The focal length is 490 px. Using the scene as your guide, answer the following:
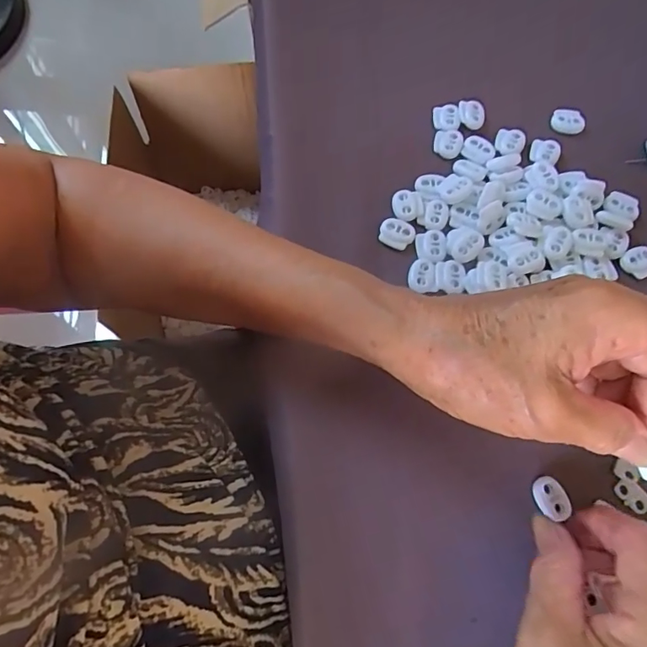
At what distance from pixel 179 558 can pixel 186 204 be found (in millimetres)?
180

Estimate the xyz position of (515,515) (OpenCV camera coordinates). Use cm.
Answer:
(10.0, 10.0, 25.5)

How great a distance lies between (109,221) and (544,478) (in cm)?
26.5

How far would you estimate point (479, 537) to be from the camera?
25.6cm

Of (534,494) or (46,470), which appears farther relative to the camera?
(534,494)

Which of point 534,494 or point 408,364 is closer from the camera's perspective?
point 408,364

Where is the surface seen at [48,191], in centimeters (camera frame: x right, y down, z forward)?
(-14.2, -6.8, 25.4)

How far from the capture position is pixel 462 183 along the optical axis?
31.7cm

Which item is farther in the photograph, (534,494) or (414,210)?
(414,210)

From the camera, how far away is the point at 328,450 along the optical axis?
0.894 feet

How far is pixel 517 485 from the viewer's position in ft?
0.852

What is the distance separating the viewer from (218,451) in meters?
0.289

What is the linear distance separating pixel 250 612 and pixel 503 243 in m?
0.255

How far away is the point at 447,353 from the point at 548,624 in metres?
0.113

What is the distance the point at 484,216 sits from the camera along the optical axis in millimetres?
308

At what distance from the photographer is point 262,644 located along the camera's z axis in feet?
0.814

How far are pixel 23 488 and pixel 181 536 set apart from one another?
0.309 ft

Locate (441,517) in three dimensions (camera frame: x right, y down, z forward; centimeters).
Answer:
(6.3, 10.4, 26.3)

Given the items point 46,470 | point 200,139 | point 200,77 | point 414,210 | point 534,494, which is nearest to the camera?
point 46,470

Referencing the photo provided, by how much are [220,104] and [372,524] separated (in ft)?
2.107

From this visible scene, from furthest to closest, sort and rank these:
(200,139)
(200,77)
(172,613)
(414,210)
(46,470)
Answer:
(200,139), (200,77), (414,210), (172,613), (46,470)

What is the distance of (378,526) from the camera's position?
0.263m

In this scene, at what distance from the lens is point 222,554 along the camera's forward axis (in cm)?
25.1
